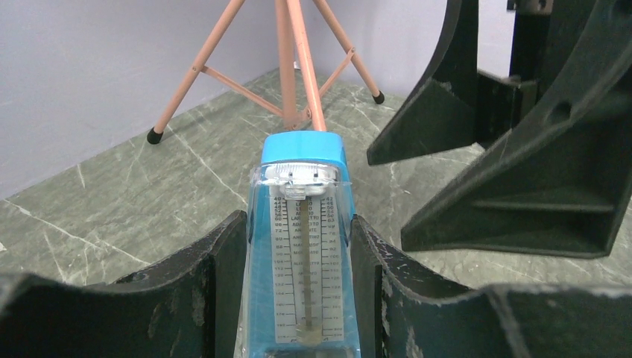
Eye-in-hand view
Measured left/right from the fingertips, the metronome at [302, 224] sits 0.1 cm right.
